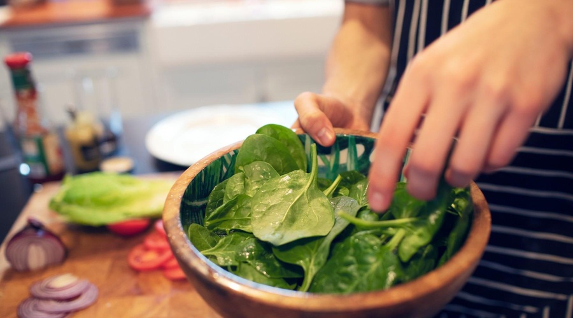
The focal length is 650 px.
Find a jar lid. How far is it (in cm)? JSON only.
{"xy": [117, 165], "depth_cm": 95.0}
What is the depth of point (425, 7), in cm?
76.6
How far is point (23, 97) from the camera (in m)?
0.906
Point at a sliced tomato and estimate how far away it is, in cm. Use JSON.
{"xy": [129, 226], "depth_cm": 78.3}
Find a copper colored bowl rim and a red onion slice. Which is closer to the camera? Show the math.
Copper colored bowl rim: at (311, 299), depth ~ 46.2 cm
Red onion slice: at (70, 303), depth ~ 68.6 cm
Depths: 46.2 < 68.6
Answer: copper colored bowl rim
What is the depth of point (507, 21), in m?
0.475
